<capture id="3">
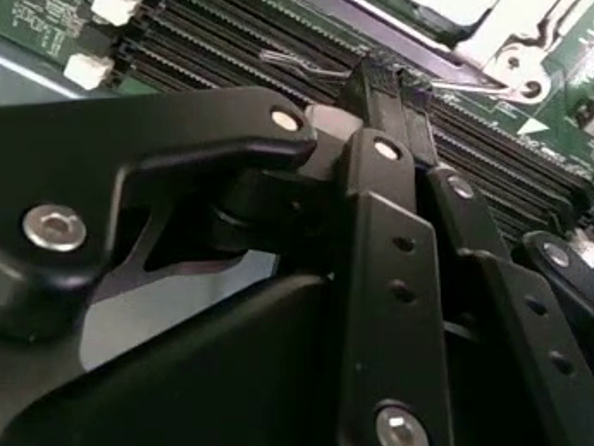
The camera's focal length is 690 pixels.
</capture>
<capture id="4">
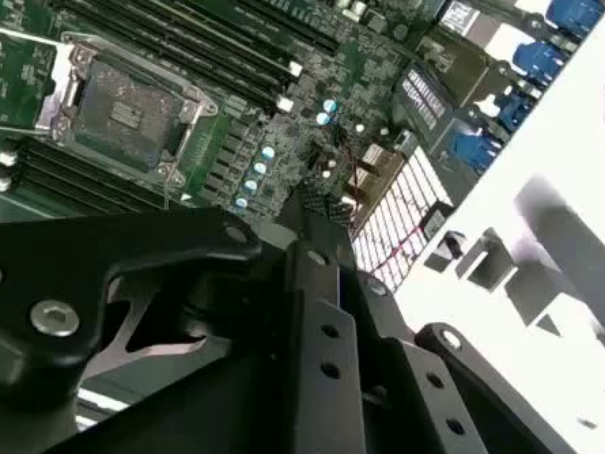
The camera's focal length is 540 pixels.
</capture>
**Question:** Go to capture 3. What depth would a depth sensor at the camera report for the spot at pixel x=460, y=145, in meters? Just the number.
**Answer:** 0.195

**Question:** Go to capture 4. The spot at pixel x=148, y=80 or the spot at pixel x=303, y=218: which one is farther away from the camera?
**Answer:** spot at pixel x=148, y=80

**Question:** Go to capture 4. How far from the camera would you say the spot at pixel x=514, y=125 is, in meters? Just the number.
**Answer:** 0.220

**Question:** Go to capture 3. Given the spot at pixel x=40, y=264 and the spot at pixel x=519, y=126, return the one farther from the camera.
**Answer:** spot at pixel x=519, y=126

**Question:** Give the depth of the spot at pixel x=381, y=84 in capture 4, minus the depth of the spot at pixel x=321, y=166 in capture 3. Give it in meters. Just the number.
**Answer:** 0.227

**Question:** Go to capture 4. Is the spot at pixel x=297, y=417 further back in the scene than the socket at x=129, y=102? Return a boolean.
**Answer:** False

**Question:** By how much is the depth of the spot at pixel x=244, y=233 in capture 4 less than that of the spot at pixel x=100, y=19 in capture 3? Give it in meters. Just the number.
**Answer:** 0.048

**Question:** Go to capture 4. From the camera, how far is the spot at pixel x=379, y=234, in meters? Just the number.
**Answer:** 0.309

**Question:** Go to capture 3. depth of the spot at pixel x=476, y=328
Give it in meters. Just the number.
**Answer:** 0.094

